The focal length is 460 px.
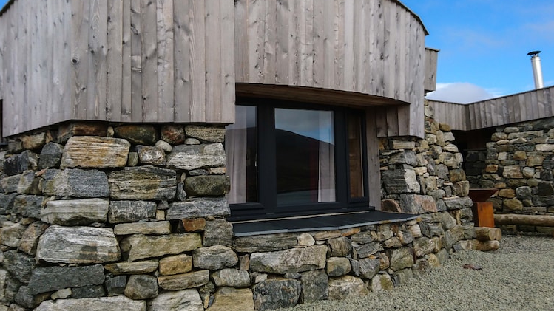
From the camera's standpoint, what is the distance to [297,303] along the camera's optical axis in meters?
4.44

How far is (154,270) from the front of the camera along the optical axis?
4039mm

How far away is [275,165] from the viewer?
17.4 ft

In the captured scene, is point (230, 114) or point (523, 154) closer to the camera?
point (230, 114)

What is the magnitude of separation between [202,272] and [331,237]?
1.34 meters

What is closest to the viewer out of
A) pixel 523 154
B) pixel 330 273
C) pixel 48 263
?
pixel 48 263

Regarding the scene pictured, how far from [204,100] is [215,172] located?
0.68m

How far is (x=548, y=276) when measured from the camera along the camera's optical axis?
5618 mm

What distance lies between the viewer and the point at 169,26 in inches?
167

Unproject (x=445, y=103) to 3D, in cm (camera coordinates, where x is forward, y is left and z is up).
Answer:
(1128, -419, 131)

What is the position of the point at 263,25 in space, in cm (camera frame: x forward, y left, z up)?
(458, 13, 131)

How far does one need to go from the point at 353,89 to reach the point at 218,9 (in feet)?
5.72

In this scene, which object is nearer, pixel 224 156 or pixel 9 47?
pixel 224 156

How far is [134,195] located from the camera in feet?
13.3

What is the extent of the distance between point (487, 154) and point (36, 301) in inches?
382

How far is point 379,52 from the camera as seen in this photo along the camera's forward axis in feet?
17.9

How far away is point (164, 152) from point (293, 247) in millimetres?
1500

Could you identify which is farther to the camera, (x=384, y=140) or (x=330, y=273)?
(x=384, y=140)

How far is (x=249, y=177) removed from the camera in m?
5.21

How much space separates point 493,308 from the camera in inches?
177

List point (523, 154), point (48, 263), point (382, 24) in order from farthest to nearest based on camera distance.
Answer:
point (523, 154) > point (382, 24) > point (48, 263)

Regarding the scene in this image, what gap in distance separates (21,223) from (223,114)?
82.8 inches

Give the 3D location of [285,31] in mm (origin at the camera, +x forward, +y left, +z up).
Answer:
(4699, -94, 1285)
